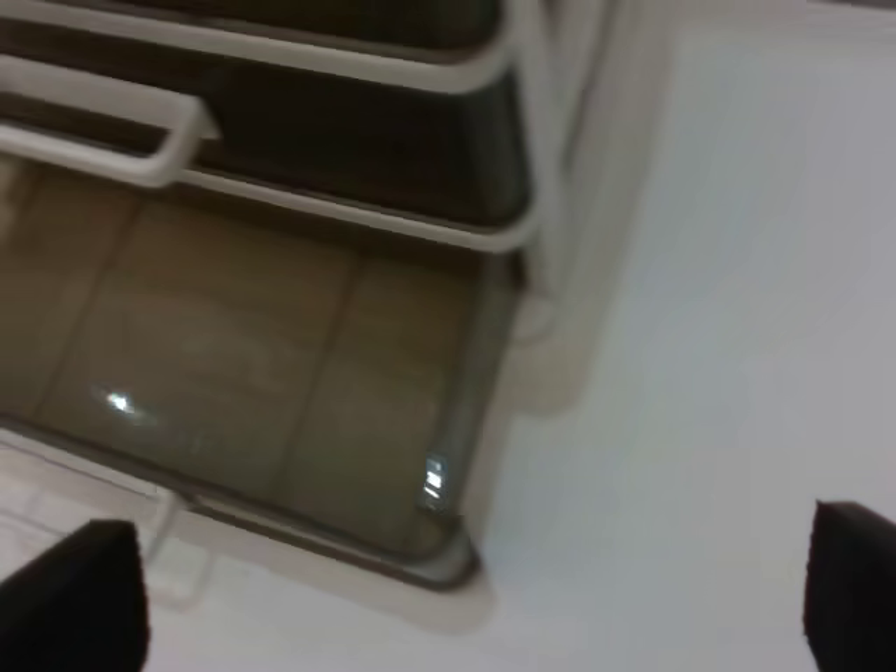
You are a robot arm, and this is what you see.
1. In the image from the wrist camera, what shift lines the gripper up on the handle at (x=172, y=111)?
102 mm left / 26 mm up
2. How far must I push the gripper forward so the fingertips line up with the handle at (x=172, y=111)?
approximately 244 mm
